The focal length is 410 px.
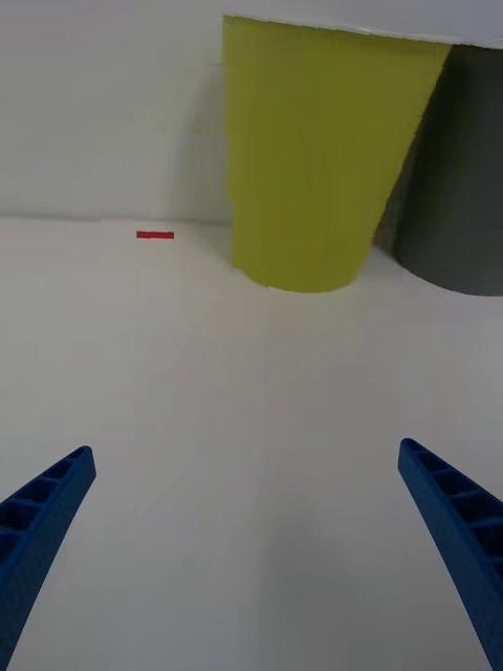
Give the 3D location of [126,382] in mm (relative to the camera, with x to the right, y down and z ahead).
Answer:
(-94, 34, 313)

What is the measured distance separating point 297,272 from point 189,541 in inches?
11.06

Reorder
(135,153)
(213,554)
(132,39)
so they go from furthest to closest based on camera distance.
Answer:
(135,153) → (132,39) → (213,554)

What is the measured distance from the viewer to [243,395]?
0.314 meters

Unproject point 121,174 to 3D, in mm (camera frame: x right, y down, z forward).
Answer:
(-156, -197, 496)

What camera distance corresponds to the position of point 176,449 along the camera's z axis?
0.886ft

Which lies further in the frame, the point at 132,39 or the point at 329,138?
the point at 132,39

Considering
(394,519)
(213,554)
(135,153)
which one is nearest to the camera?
(213,554)

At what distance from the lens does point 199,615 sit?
0.197 metres

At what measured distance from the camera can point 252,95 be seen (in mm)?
338

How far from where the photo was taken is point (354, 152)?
343 millimetres

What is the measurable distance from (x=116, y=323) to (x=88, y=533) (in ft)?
0.626

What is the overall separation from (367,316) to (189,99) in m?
0.307

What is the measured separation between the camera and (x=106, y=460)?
0.847ft

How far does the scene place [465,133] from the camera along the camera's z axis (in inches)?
15.40

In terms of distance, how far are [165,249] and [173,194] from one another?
3.28 inches

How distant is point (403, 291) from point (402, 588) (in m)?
0.323

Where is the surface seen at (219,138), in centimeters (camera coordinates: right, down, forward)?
(-3.6, -23.3, 48.2)

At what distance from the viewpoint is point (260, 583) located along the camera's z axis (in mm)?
210

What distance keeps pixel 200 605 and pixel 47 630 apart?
0.070m

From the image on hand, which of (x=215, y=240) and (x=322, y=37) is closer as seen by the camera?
(x=322, y=37)

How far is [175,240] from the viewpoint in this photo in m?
0.505

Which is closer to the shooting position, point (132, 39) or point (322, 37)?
point (322, 37)
